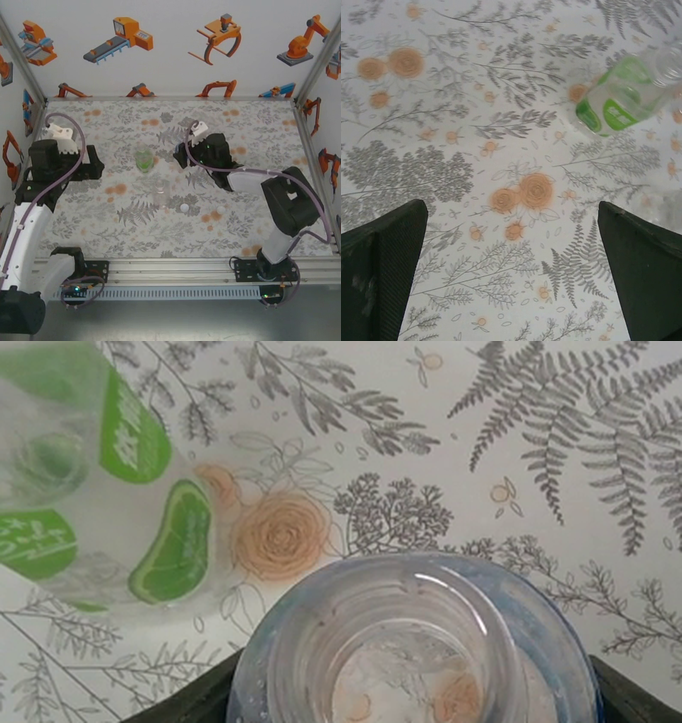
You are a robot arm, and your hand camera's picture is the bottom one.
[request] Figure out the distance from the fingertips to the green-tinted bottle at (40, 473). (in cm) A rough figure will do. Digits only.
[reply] 11
